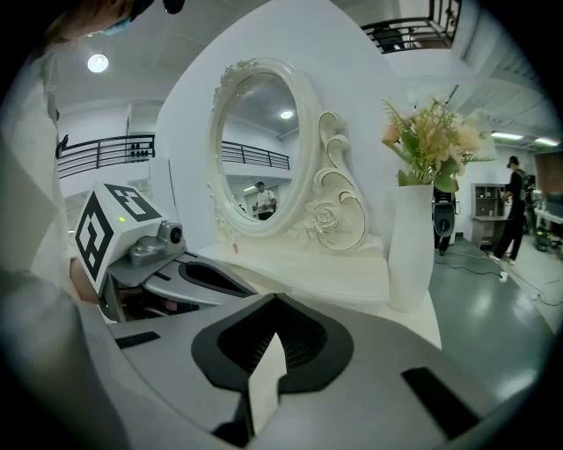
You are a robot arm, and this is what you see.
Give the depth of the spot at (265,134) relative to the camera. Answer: Roughly 89.6in
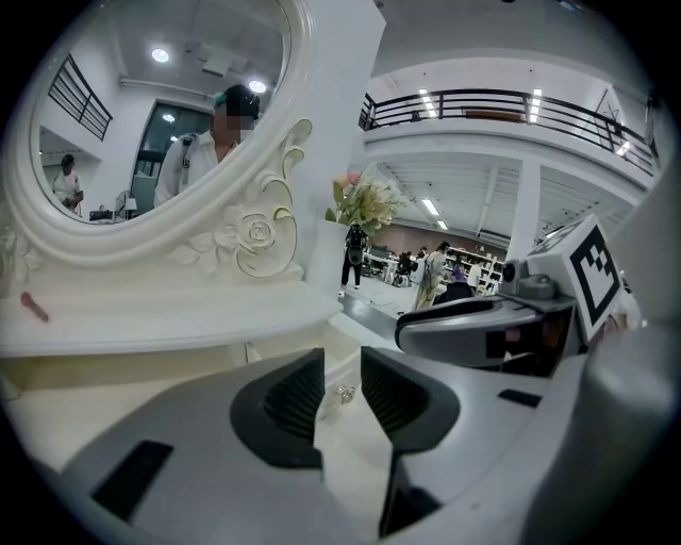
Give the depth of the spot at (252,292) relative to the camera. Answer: Roughly 10.1in
